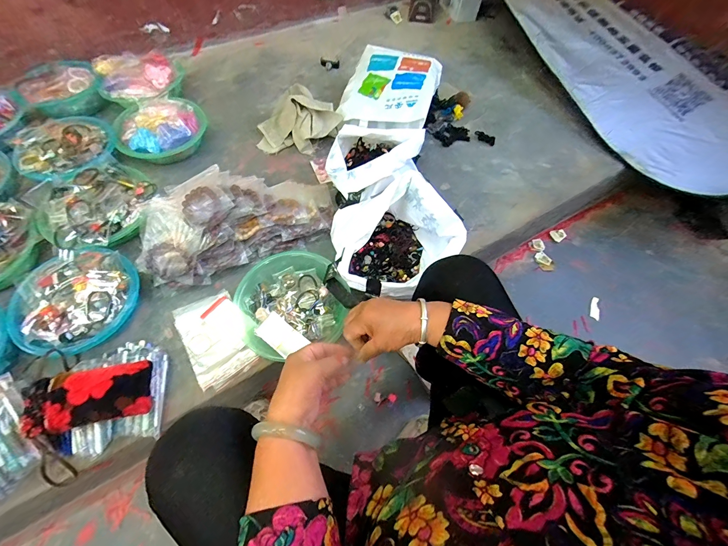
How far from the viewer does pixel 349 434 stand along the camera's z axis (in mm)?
789

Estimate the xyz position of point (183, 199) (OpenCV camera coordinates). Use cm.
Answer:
(-39.3, -16.1, 67.9)

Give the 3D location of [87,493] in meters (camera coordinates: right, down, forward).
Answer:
(-0.598, 0.476, 0.676)

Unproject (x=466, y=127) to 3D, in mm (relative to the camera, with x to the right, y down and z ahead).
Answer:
(342, -484, 1043)

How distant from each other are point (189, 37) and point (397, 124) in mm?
920

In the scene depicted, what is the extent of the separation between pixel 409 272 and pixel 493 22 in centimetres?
136.5

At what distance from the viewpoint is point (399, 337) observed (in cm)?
39.2

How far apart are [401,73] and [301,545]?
1085 mm

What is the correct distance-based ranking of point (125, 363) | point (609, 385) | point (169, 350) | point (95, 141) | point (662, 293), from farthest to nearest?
point (662, 293), point (95, 141), point (169, 350), point (125, 363), point (609, 385)

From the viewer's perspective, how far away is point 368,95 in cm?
94.0

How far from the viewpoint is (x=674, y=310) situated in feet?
3.227

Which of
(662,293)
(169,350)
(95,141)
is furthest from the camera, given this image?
(662,293)

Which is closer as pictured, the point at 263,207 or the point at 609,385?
the point at 609,385

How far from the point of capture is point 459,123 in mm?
1058

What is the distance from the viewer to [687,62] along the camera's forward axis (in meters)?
1.067

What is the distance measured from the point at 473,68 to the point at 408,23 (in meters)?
0.513

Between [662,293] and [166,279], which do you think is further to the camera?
[662,293]

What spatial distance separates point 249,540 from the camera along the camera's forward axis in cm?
28.5

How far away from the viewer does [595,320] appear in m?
0.961

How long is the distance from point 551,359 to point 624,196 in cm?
107.8

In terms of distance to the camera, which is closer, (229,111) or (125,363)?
(125,363)

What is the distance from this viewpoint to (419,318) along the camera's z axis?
384 mm

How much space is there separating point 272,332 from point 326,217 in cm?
33.0
